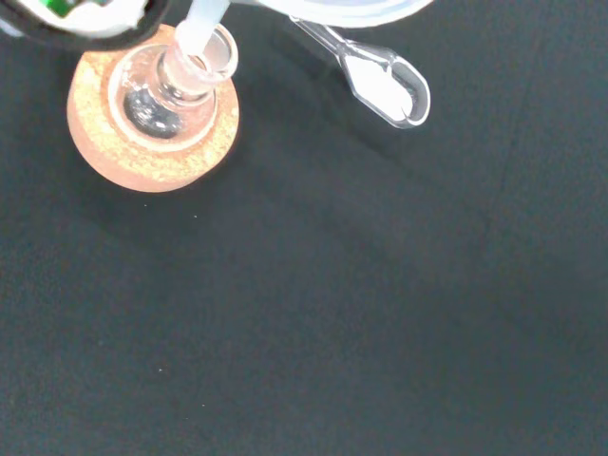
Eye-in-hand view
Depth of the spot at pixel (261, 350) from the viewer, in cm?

approximately 32.1 centimeters

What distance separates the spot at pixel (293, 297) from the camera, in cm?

approximately 33.3 centimeters

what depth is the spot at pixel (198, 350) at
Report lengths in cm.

approximately 30.4 centimeters

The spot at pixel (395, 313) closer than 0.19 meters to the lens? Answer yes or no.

no

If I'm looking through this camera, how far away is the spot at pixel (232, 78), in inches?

approximately 13.1 inches

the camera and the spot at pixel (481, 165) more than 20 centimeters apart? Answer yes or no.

yes

